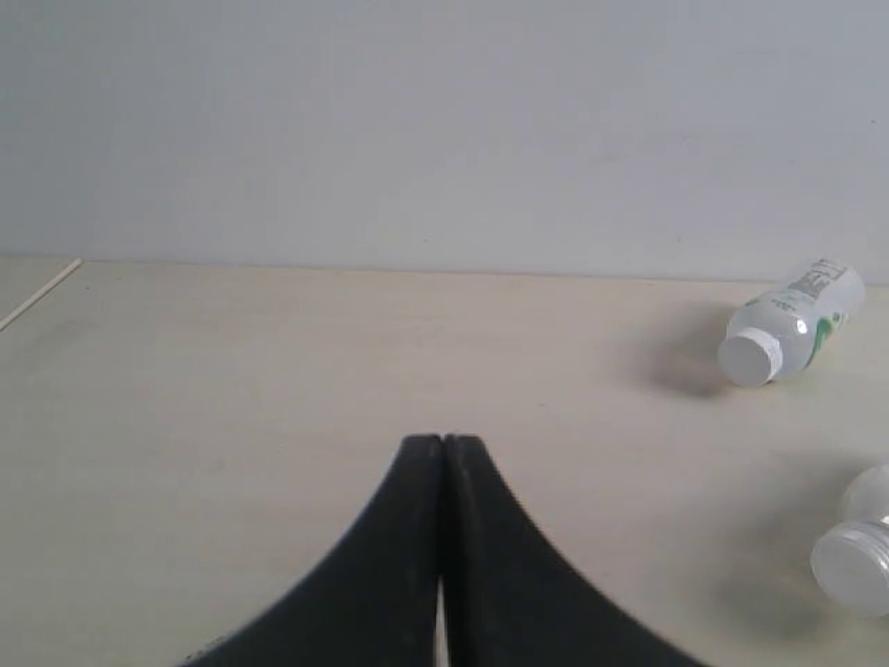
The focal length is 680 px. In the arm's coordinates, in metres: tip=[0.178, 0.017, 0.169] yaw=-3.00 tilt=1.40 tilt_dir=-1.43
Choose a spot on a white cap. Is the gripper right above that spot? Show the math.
White cap: pixel (850, 569)
Spot straight below the gripper: below the picture
Error right in the picture ~ 0.193 m
Error up in the picture ~ 0.131 m
Picture right, in the arm's axes = (cos(yaw), sin(yaw)) = (cos(-3.00), sin(-3.00)) = (-0.990, -0.141)
Picture up, in the arm's axes = (-sin(yaw), cos(yaw)) = (0.141, -0.990)
Move = error right * picture right + error up * picture up = 0.193 * (-0.990, -0.141) + 0.131 * (0.141, -0.990) = (-0.173, -0.157) m
Goal = tip + move = (0.178, 0.017) + (-0.173, -0.157) = (0.005, -0.140) m
Distance to move = sqrt((-0.173)**2 + (-0.157)**2) = 0.234 m
Lined up (within 0.02 m)? 0.234 >= 0.02, so no
